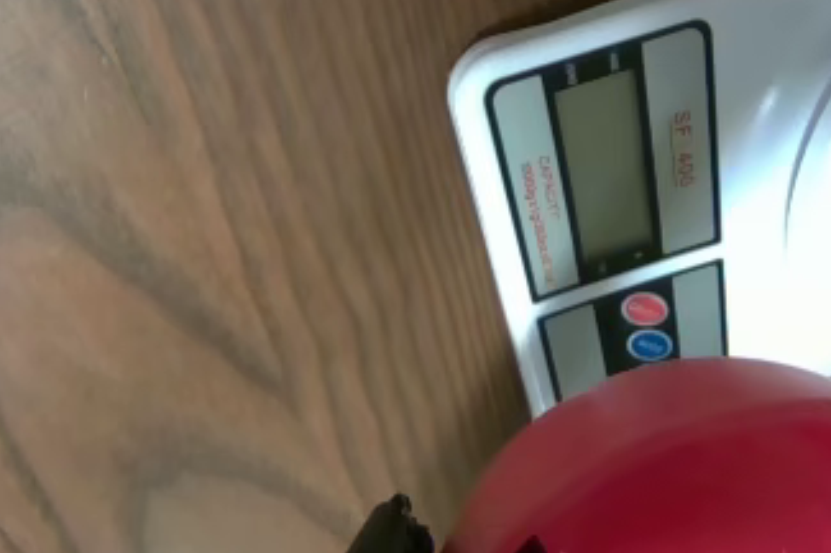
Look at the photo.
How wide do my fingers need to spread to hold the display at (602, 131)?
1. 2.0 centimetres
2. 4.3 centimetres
1
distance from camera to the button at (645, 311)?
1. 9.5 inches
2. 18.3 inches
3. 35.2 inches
1
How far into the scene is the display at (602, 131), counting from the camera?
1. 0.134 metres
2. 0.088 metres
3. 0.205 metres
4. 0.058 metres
3
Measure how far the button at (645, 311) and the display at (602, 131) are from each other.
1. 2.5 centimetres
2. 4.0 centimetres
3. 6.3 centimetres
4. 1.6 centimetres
3
